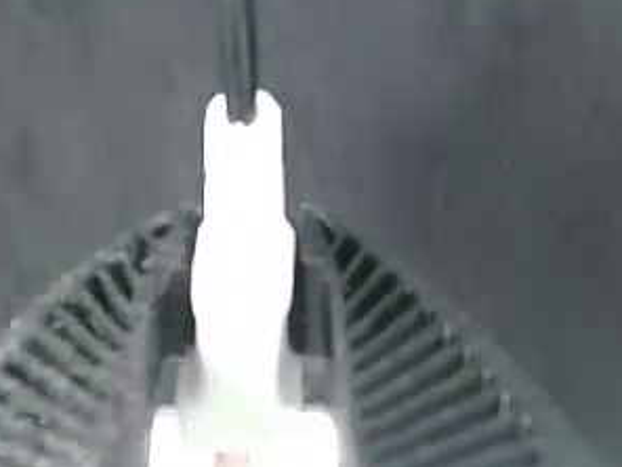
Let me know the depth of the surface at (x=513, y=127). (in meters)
0.163 meters, roughly.
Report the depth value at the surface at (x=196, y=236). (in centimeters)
I'd say 12.6 centimeters.
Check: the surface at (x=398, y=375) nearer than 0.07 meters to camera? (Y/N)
N.
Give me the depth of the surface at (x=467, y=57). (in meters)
Approximately 0.162 meters.
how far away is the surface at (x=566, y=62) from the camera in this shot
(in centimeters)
16.1 centimeters from the camera.
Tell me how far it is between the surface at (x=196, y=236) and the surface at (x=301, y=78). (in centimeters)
About 5.0 centimeters.
